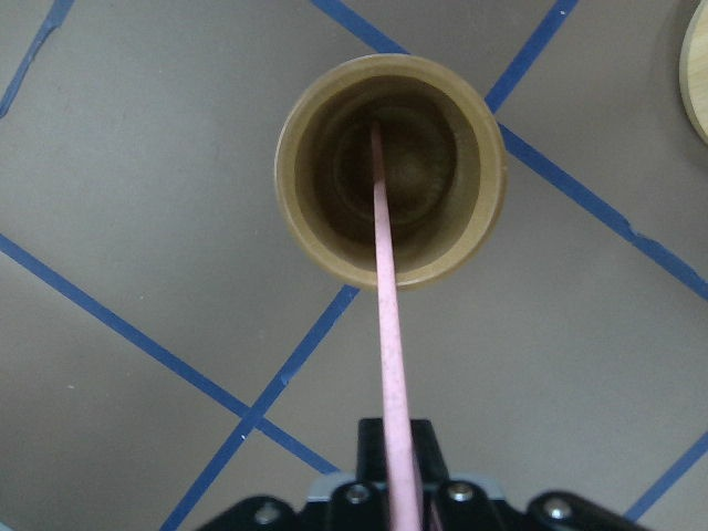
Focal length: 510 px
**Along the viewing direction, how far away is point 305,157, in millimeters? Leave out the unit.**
202

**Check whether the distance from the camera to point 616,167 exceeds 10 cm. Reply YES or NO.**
YES

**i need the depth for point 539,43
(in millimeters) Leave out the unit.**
281

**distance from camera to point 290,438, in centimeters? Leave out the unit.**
34.2

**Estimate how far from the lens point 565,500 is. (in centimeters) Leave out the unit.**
10.5

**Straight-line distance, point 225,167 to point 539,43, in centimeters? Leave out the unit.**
19.1

